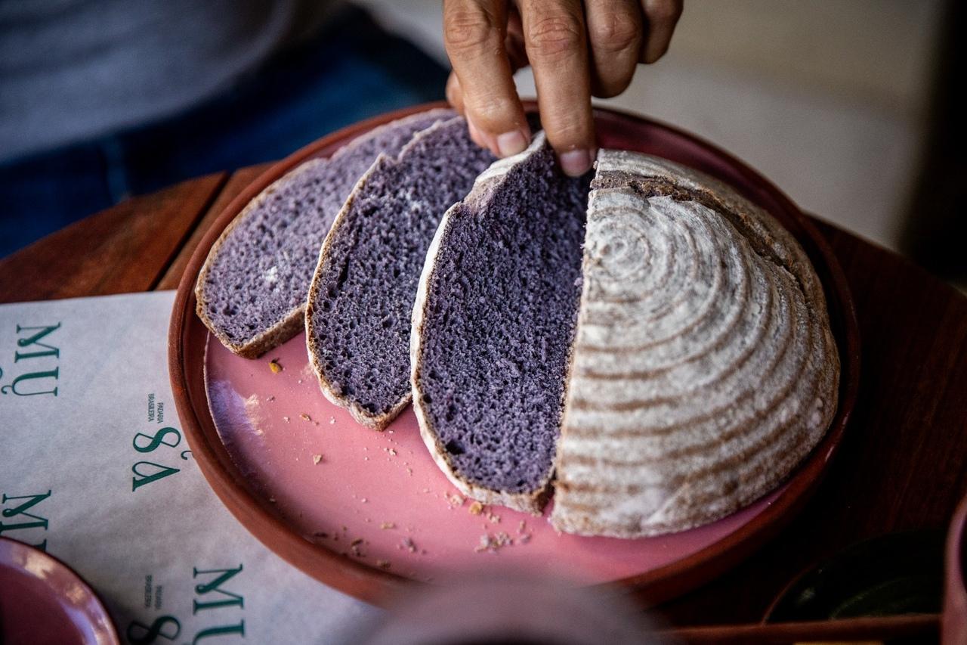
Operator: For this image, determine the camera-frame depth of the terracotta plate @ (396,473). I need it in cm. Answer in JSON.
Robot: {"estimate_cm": 47.6}
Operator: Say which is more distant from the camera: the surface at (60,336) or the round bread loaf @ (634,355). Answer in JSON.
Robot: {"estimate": "surface at (60,336)"}
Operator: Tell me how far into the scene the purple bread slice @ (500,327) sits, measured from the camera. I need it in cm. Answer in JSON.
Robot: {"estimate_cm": 50.3}
